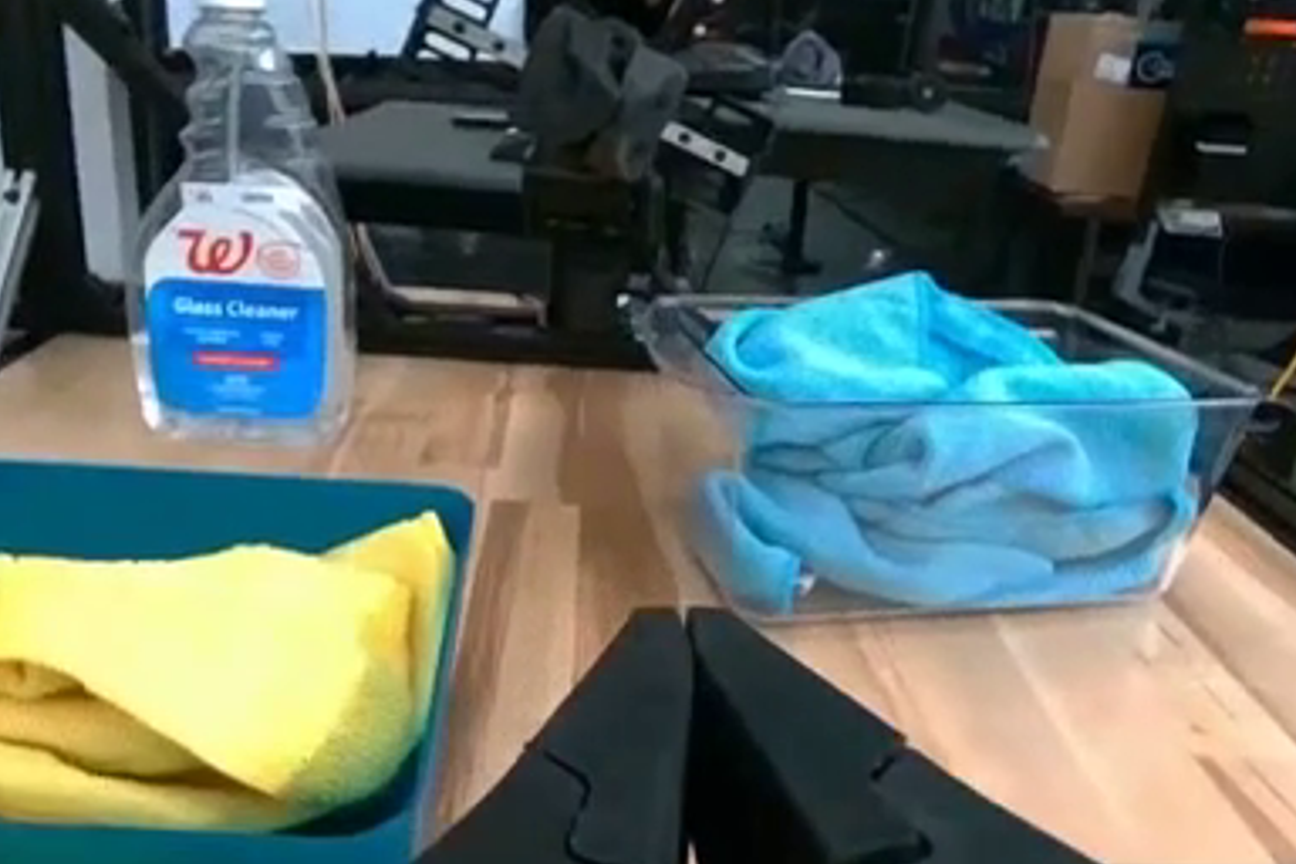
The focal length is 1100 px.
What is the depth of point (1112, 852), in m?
0.345
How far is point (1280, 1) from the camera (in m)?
2.274
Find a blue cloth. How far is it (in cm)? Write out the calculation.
Pixel: (963, 477)
Endpoints: (745, 447), (1197, 432)
Size in the image = √((1197 - 745)² + (447 - 432)²) = 452 px
Actual size ≈ 19.4 cm
Distance = focal length × actual size / size in the image = 1100 × 19.4 / 452 = 47.2 cm
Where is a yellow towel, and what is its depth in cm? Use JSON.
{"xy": [190, 690], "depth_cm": 27.6}
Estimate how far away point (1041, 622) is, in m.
0.476
